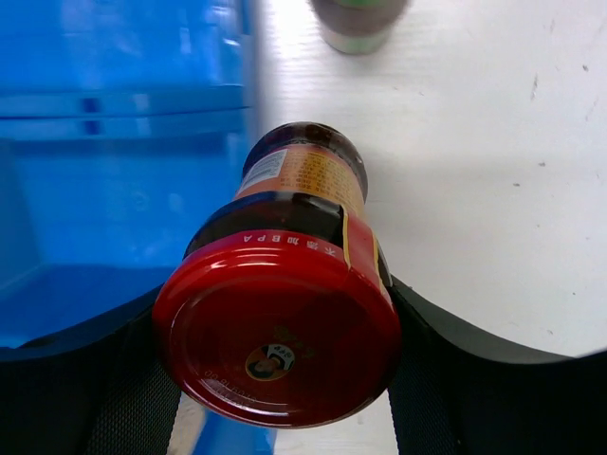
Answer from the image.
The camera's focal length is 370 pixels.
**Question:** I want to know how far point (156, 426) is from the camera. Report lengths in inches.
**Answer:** Point (156, 426) sits 4.0 inches from the camera.

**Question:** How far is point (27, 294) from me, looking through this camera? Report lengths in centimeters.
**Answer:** The distance between the lens and point (27, 294) is 31.0 centimeters.

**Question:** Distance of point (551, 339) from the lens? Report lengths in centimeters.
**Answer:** The camera is separated from point (551, 339) by 32.4 centimeters.

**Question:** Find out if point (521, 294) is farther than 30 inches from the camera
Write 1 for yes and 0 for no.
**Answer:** 0

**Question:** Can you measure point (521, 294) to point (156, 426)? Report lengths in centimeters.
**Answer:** Straight-line distance, point (521, 294) to point (156, 426): 30.9 centimeters.

